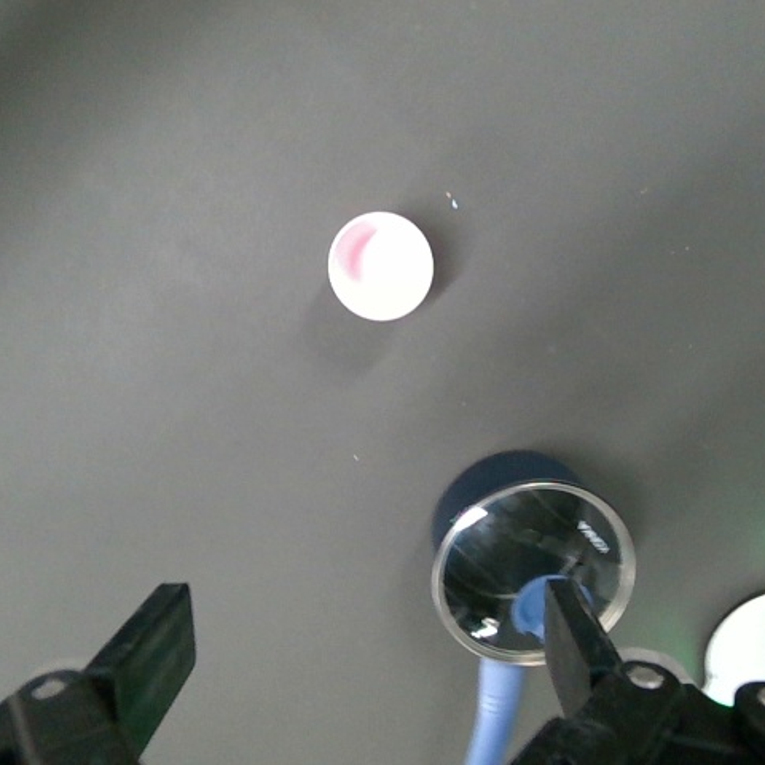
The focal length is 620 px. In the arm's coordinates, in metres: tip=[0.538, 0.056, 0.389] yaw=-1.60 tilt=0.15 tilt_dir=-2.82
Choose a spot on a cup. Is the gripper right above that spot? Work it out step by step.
Cup: pixel (381, 266)
Where the gripper would land: (375, 361)
Offset right in the picture ~ 0.008 m
Offset up in the picture ~ 0.082 m
Picture right, in the arm's axes = (cos(yaw), sin(yaw)) = (cos(-1.60), sin(-1.60)) = (-0.029, -1.000)
Picture up, in the arm's axes = (-sin(yaw), cos(yaw)) = (1.000, -0.029)
Move = offset right * picture right + offset up * picture up = 0.008 * (-0.029, -1.000) + 0.082 * (1.000, -0.029) = (0.082, -0.010) m
New position = tip + move = (0.538, 0.056) + (0.082, -0.010) = (0.620, 0.046) m
Distance to move = sqrt(0.082**2 + (-0.010)**2) = 0.083 m
Lined up (within 0.02 m)? 0.083 >= 0.02, so no
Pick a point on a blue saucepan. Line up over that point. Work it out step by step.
Blue saucepan: pixel (533, 550)
Where the gripper would land: (375, 361)
Offset right in the picture ~ 0.128 m
Offset up in the picture ~ -0.152 m
Picture right, in the arm's axes = (cos(yaw), sin(yaw)) = (cos(-1.60), sin(-1.60)) = (-0.029, -1.000)
Picture up, in the arm's axes = (-sin(yaw), cos(yaw)) = (1.000, -0.029)
Move = offset right * picture right + offset up * picture up = 0.128 * (-0.029, -1.000) + (-0.152) * (1.000, -0.029) = (-0.156, -0.124) m
New position = tip + move = (0.538, 0.056) + (-0.156, -0.124) = (0.382, -0.068) m
Distance to move = sqrt((-0.156)**2 + (-0.124)**2) = 0.199 m
Already lined up (within 0.02 m)? 0.199 >= 0.02, so no
